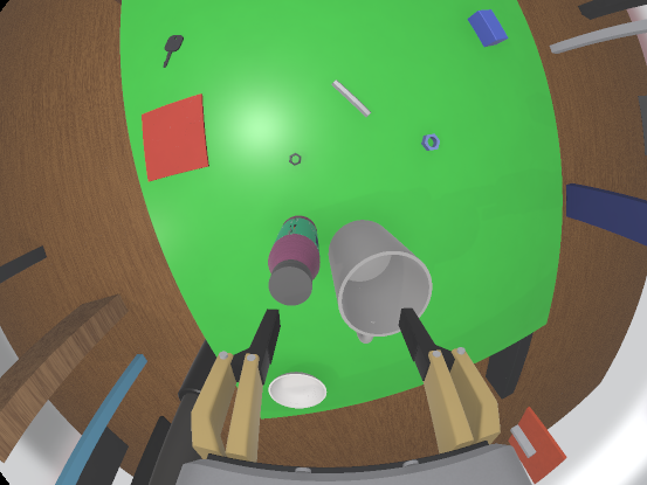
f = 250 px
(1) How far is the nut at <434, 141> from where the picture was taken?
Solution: It's roughly 0.268 m from the lens.
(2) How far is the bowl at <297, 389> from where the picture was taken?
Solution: It's roughly 0.375 m from the lens.
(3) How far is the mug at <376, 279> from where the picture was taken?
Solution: It's roughly 0.310 m from the lens.
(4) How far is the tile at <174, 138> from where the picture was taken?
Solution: It's roughly 0.251 m from the lens.
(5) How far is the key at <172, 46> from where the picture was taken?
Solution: It's roughly 0.212 m from the lens.
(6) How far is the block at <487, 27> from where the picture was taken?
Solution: It's roughly 0.195 m from the lens.
